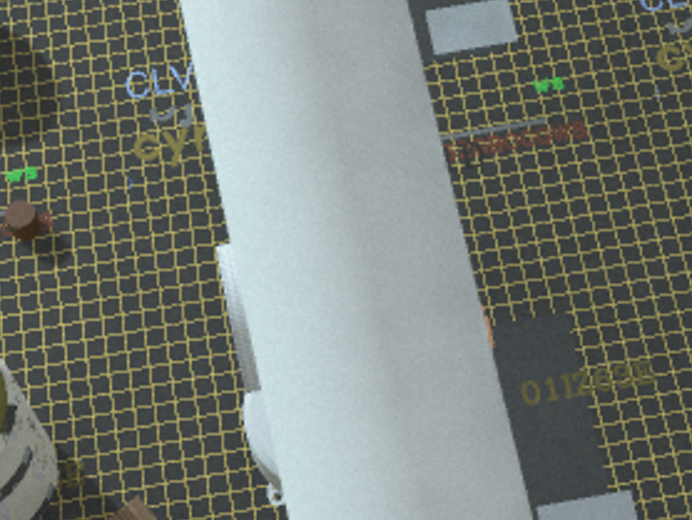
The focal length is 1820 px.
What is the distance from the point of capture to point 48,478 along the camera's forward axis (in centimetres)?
89.6

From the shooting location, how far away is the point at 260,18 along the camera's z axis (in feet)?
1.231

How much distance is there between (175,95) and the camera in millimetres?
1010

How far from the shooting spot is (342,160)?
36.7 centimetres

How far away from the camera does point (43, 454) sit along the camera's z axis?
88.2 centimetres
